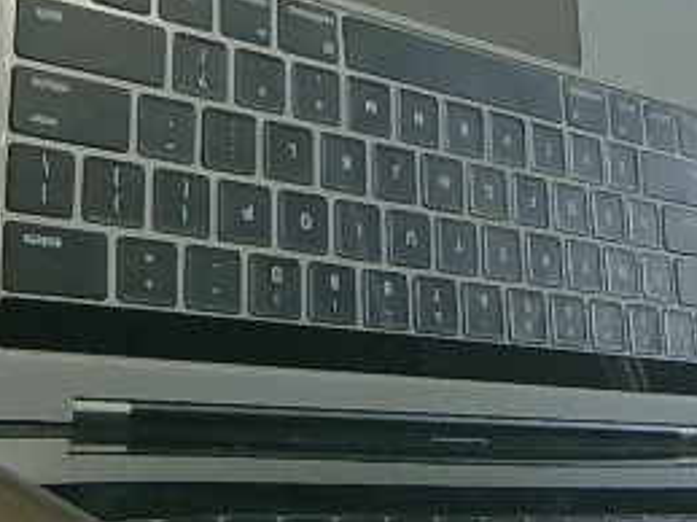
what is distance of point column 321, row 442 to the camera 330mm
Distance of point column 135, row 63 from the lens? 318mm
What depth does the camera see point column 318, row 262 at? 343mm
